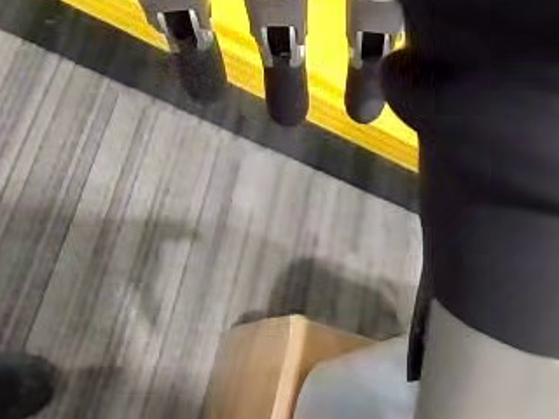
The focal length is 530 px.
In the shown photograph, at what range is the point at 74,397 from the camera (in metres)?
0.569

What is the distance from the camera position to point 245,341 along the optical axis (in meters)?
0.577

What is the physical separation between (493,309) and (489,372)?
12 millimetres

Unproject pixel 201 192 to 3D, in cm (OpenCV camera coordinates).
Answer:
(-8.8, -2.0, 65.8)

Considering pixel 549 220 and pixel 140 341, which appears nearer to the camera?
pixel 549 220

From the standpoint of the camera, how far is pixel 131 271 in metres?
0.612

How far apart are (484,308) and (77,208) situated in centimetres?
58.8

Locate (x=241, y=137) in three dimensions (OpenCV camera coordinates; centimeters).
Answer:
(-4.5, -9.2, 69.2)

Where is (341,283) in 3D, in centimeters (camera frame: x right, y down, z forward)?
(8.1, 9.7, 68.9)

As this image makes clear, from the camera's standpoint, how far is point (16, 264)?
581 mm

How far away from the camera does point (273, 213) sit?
0.680 metres

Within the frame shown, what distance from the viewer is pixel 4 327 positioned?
1.854 feet

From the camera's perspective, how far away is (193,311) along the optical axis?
2.041 ft

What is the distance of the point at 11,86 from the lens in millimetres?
619

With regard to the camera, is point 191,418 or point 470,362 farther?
point 191,418

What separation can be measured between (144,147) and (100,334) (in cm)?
20.7

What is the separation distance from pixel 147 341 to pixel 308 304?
0.183m

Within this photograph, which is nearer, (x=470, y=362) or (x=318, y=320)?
(x=470, y=362)

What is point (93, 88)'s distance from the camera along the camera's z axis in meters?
0.647

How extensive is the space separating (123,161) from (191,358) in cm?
23.0
